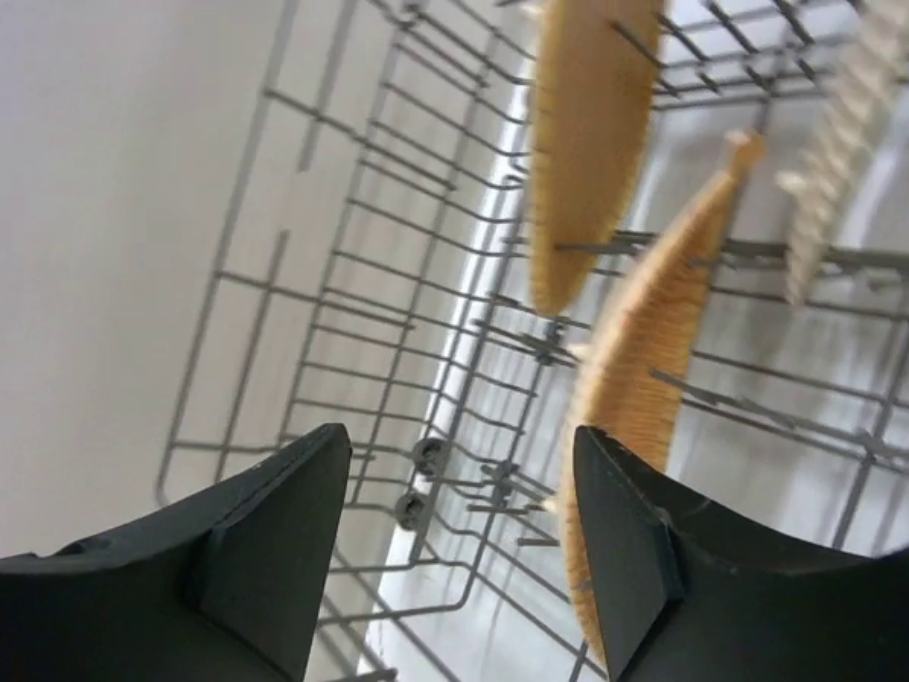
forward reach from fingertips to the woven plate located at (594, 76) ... 198 millimeters
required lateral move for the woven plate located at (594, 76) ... Right
